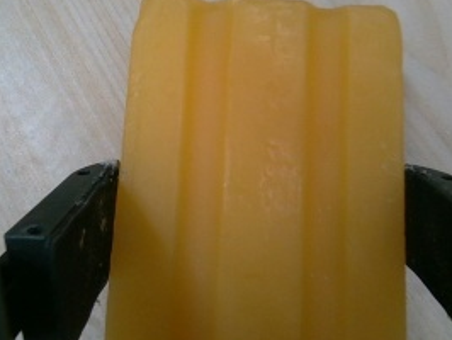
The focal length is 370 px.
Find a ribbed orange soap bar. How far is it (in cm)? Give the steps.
Position in the image: (259, 272)
Opposite edges: (121, 175), (401, 175)
Apparent size = 401 - 121 = 280 px
Physical size: about 6.3 cm
Distance = focal length * physical size / apparent size = 370 * 6.3 / 280 = 8.3 cm
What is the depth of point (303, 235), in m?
0.079
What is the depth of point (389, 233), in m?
0.080
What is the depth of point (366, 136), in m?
0.083
